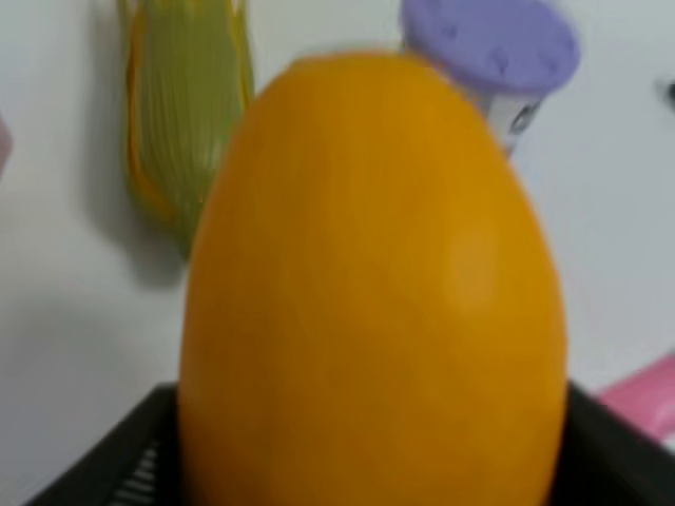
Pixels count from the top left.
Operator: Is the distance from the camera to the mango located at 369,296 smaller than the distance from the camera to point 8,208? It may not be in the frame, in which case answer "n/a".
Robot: yes
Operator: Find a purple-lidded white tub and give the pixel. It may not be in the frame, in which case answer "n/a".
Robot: 495,47
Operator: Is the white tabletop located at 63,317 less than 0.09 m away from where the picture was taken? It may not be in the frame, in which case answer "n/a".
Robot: no
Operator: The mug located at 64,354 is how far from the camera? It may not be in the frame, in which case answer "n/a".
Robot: n/a
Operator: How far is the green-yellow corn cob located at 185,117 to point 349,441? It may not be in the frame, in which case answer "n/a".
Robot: 0.138 m
